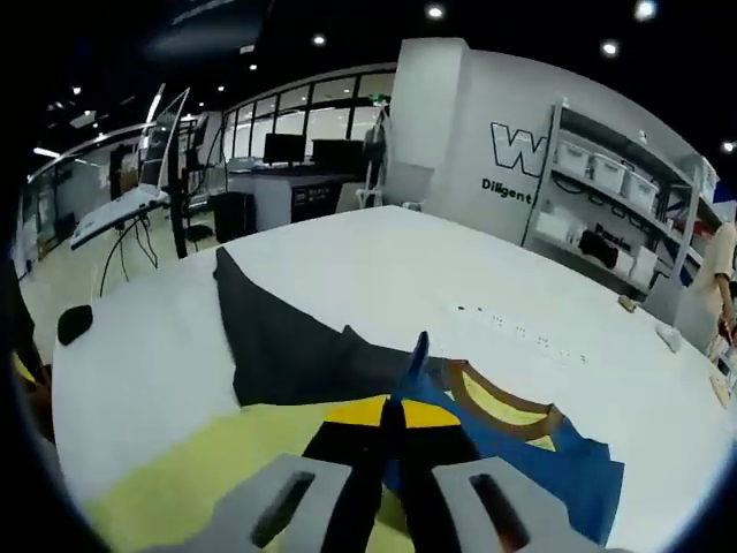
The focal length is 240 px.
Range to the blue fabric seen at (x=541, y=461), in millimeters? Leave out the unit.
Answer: 136
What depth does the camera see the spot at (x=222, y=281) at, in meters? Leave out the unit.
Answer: 0.300
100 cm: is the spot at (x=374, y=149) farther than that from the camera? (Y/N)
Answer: Y
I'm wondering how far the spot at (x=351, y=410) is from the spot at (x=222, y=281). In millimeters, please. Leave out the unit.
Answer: 309
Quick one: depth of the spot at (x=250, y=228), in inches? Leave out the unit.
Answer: 81.2
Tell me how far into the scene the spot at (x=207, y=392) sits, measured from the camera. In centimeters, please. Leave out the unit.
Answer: 16.7
